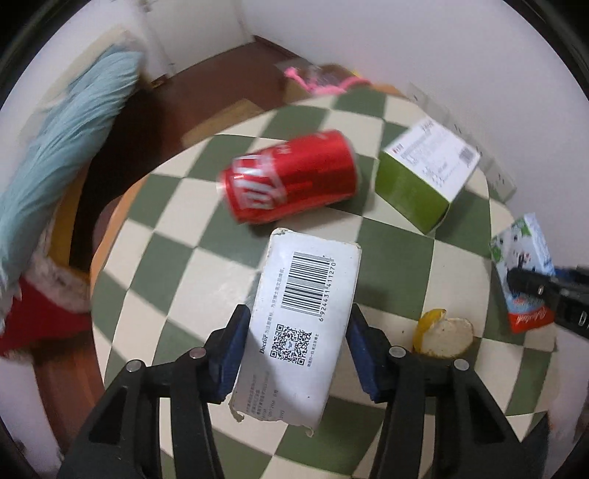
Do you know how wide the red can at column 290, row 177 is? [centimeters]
about 6.9cm
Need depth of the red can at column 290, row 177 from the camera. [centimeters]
about 19.5cm
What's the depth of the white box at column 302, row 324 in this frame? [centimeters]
about 10.1cm
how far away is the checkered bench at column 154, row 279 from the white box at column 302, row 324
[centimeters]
about 21.7cm
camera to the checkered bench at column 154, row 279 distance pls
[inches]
about 9.1in
